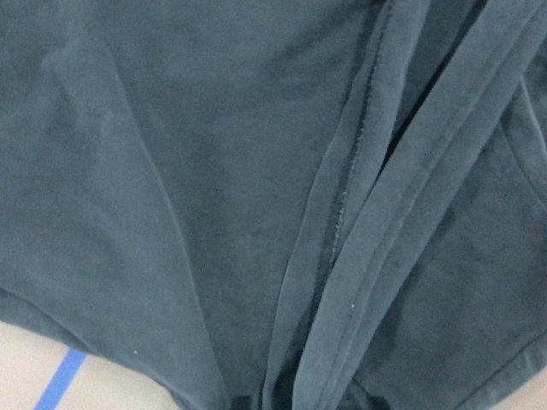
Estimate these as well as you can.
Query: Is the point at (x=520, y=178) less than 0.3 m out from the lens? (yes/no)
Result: yes
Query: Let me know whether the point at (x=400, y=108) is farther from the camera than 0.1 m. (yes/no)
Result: yes
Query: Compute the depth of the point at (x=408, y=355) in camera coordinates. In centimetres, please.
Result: approx. 19.4 cm
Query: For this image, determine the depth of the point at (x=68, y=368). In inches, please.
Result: approx. 8.3 in
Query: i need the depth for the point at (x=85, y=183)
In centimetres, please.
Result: approx. 20.5 cm
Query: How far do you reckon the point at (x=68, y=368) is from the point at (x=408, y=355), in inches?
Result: approx. 7.0 in
